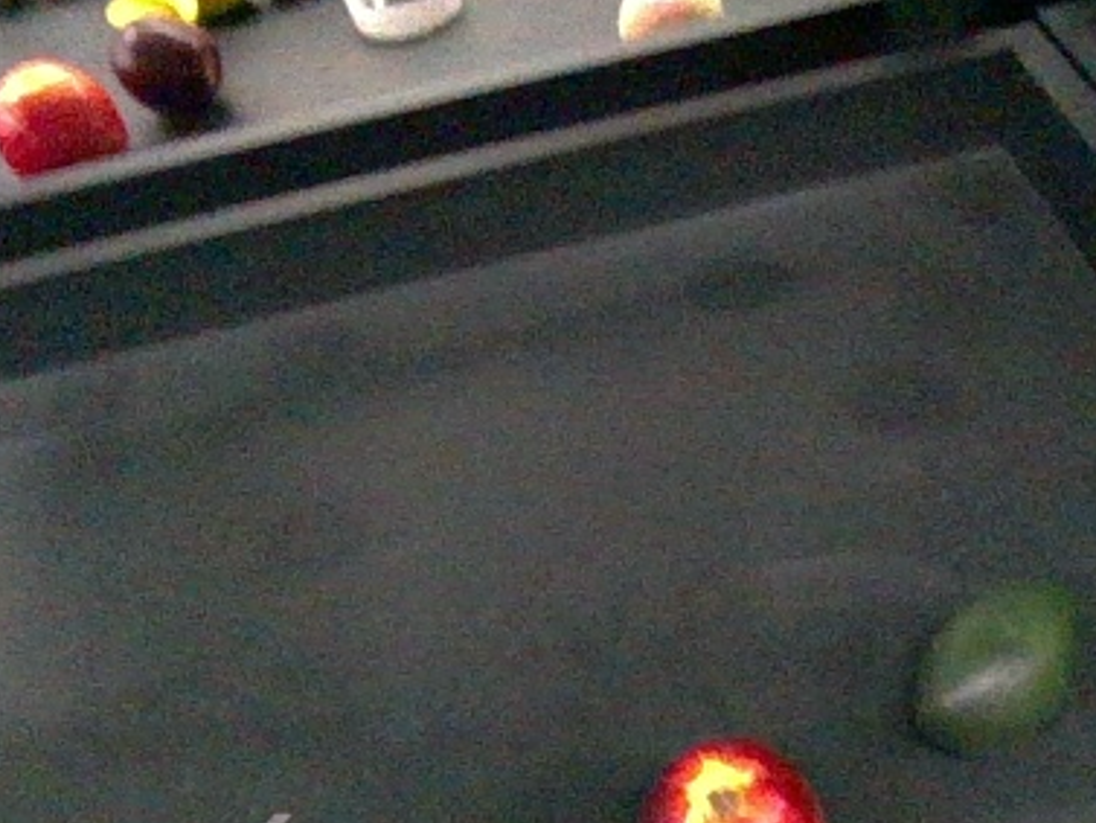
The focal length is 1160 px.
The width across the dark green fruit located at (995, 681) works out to 6 centimetres.
